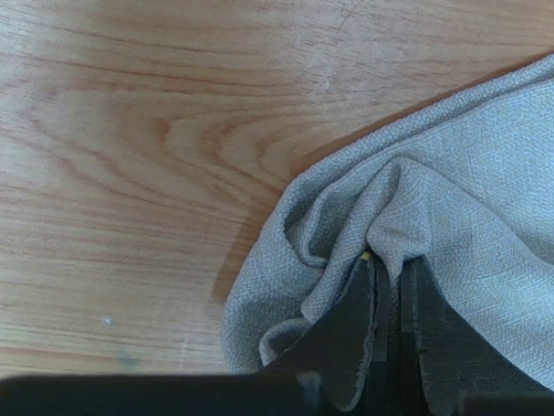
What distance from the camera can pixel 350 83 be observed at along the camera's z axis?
5.04 inches

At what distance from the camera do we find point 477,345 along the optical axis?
8.5 cm

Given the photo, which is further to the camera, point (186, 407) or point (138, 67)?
point (138, 67)

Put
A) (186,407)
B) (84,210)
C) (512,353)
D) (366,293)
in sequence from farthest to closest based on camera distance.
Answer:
(512,353), (84,210), (366,293), (186,407)

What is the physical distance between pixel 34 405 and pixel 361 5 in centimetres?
10.3

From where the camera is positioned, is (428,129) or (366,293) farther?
(428,129)

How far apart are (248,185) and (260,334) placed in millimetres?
39

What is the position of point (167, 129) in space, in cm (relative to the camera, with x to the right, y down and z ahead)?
(-2.1, -1.6, 12.6)

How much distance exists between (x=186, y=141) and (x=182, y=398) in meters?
0.097

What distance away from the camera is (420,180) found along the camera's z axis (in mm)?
139

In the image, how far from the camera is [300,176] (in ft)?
0.448

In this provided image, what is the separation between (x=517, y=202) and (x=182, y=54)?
9.4 cm

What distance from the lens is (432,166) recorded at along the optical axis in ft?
0.470

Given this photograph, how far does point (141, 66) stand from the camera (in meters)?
0.119

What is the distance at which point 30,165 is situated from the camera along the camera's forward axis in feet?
0.410

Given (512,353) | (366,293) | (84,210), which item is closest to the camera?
(366,293)

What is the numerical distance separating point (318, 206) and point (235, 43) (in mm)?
42

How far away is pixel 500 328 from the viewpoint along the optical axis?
0.155 m

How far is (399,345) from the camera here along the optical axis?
3.59 inches

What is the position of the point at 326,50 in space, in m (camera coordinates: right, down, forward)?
(0.010, -0.033, 0.123)

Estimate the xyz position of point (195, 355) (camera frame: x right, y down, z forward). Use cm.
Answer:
(-2.0, 3.7, 15.9)
